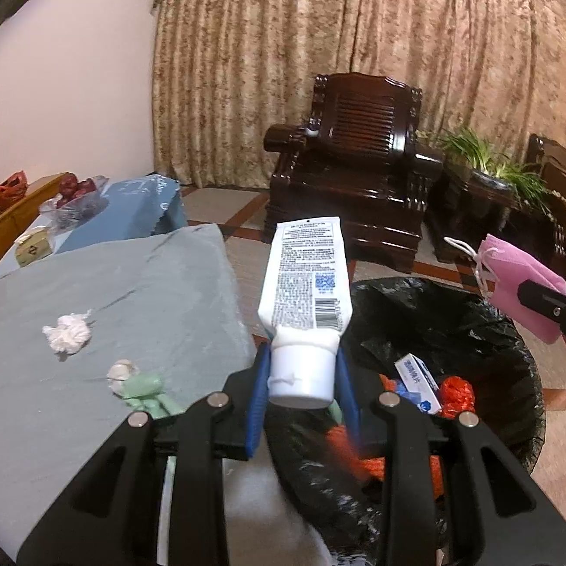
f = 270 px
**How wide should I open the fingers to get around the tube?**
0.045 meters

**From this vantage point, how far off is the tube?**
0.146 meters

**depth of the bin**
0.262 meters

